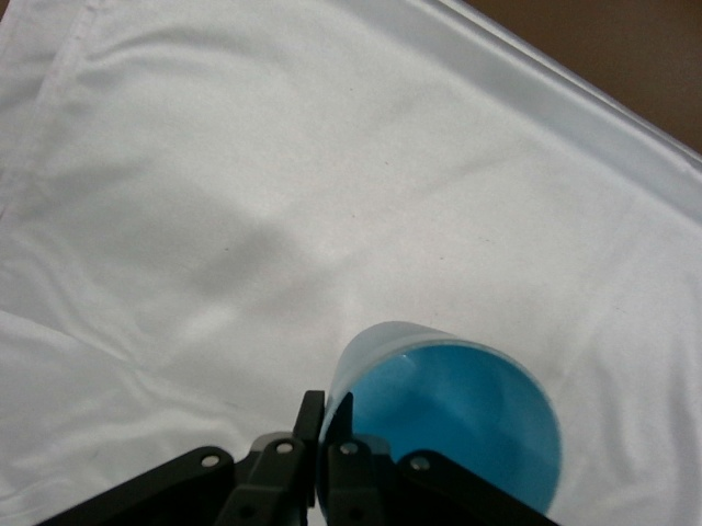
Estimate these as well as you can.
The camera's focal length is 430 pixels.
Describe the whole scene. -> A black gripper at the bottom of the view is holding the rim of a cup with a pale outside and a blue inside. Behind it is a wrinkled white cloth with soft shadows across it. A brown surface shows in the top right corner.
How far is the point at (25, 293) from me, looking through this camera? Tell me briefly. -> Looks like 13.1 in.
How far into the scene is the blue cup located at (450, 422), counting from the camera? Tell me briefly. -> The depth is 7.9 in.
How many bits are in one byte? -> Eight bits
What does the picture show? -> A black gripper pinches the edge of a blue-lined cup over a creased white cloth.
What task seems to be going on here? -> Gripping a cup
